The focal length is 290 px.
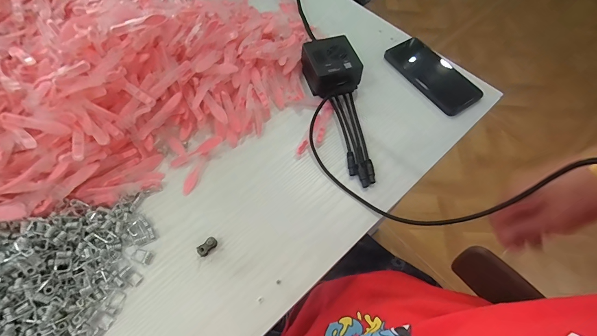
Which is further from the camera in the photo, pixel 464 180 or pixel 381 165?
pixel 464 180

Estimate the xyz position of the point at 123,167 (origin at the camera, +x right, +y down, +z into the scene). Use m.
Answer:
(-0.222, 0.000, 0.375)

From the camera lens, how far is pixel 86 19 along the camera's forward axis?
371mm

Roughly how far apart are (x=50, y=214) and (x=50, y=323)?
0.111 m

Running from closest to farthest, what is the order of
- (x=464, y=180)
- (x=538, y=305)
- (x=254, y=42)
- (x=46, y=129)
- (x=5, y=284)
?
(x=538, y=305)
(x=5, y=284)
(x=46, y=129)
(x=254, y=42)
(x=464, y=180)

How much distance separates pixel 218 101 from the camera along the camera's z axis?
16.81 inches

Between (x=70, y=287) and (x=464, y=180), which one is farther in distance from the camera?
(x=464, y=180)

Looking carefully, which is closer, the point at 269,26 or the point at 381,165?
the point at 381,165

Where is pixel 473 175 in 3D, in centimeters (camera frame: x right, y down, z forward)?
(80.3, 3.6, 135.5)

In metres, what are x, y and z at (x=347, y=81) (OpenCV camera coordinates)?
(0.074, -0.131, 0.447)

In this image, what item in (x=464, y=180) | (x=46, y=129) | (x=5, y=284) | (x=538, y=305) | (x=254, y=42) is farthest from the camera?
(x=464, y=180)

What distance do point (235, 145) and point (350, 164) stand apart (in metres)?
0.164

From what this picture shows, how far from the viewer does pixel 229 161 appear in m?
0.409

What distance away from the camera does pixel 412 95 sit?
0.471m

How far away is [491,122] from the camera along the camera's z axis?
1427 mm

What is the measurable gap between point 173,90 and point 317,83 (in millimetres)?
207

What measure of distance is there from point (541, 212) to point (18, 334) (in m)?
0.506

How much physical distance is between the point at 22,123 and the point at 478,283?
0.615 metres

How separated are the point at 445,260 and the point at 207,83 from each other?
1078 mm

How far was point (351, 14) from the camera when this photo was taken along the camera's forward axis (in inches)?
21.86

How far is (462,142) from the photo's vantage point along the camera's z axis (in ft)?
4.525

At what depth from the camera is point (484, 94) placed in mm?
461

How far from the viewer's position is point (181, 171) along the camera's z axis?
0.395 meters
